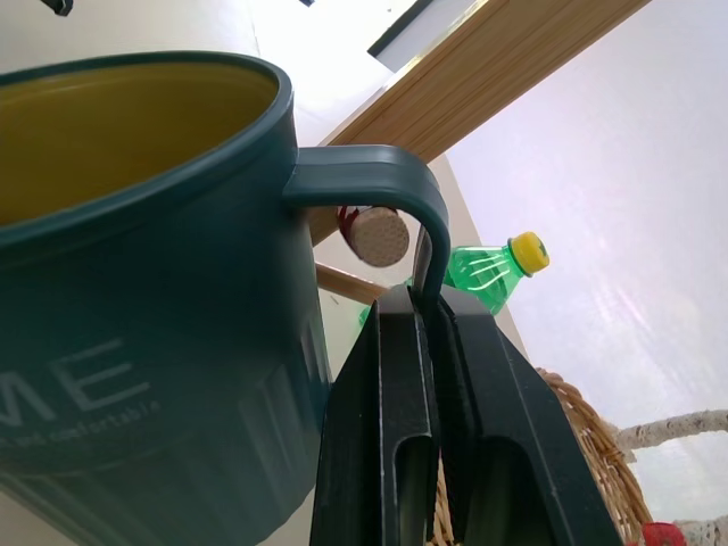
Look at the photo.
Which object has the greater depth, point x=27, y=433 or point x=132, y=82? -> Point x=132, y=82.
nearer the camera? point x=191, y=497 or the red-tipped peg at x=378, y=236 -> Point x=191, y=497.
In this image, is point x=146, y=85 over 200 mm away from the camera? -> No.
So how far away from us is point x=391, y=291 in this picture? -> 92 mm.
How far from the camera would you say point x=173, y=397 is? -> 73 mm.
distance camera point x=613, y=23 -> 114 mm.
